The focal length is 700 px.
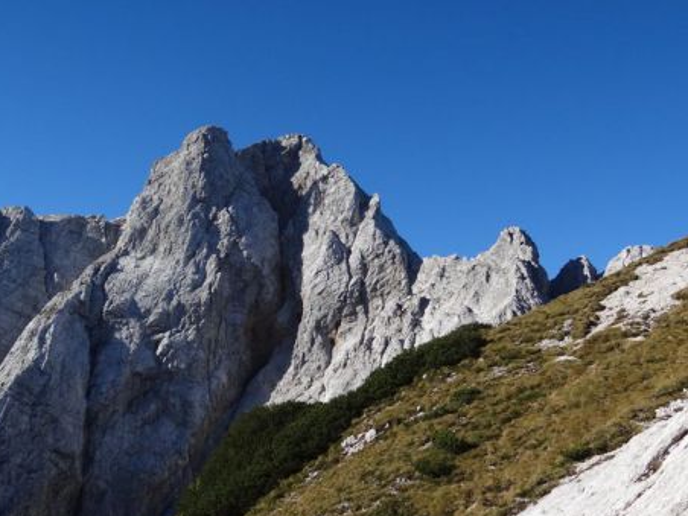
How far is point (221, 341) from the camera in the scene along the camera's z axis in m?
79.6

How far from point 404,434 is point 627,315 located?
376 inches

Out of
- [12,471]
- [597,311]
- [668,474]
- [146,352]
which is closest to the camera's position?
[668,474]

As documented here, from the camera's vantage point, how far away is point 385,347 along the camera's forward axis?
73563mm

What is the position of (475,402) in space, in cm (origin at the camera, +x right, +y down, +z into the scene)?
(438, 483, 2354)

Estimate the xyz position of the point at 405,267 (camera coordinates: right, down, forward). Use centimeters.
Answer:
(700, 104, 7976)

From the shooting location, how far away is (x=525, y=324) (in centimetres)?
3010

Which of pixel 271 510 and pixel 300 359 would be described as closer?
pixel 271 510

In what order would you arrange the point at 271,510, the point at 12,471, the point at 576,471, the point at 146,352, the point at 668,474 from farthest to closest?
the point at 146,352 > the point at 12,471 > the point at 271,510 > the point at 576,471 > the point at 668,474

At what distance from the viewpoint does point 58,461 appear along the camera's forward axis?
66.3m

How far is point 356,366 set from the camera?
74279 millimetres

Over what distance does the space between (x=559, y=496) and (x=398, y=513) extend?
4491mm

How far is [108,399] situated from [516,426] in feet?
198

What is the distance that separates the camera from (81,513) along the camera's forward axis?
67058 millimetres

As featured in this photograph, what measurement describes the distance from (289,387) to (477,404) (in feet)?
182

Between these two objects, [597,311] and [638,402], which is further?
[597,311]

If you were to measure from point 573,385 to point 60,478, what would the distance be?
5919 centimetres

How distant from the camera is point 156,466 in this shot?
6965 centimetres

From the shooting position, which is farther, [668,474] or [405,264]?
[405,264]

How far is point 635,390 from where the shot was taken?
18.5 m

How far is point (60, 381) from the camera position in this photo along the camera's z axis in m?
70.0

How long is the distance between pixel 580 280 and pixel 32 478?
6043cm

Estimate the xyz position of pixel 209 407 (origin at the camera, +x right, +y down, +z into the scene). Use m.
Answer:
(-14.52, 16.06, 75.15)
